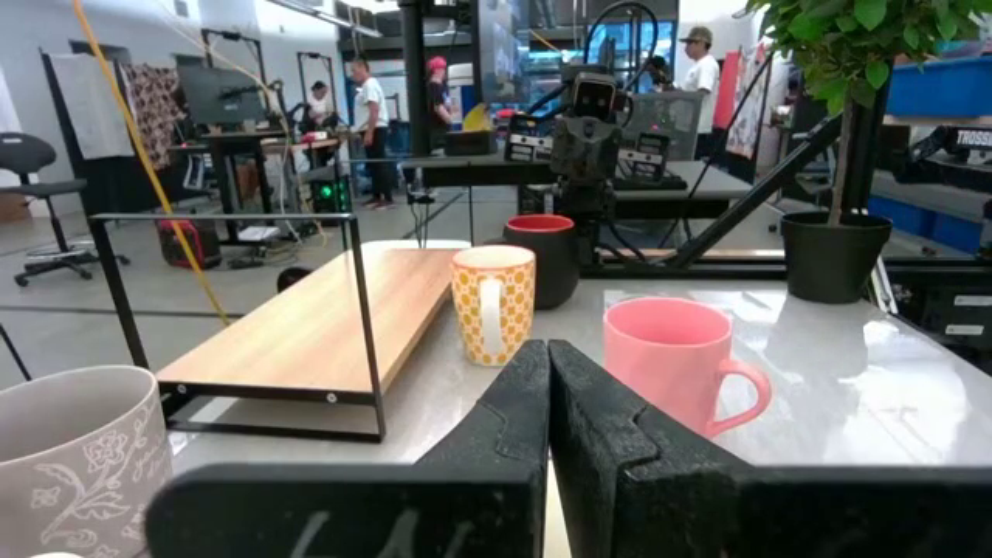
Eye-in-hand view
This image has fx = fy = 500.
Prompt: If this image were projected onto a thin translucent screen, which side of the grey ceramic mug at (84,442) would the red mug at (673,369) seem to be on, left or right, to someone standing behind the screen?
Response: left

Prompt: Which side of the grey ceramic mug at (84,442) is its near side to the gripper, right or left, as the camera sees it?
Response: right

Prompt: To drag the red mug at (673,369) toward the centre of the photo, which way should it be pulled, left or right?
Response: left

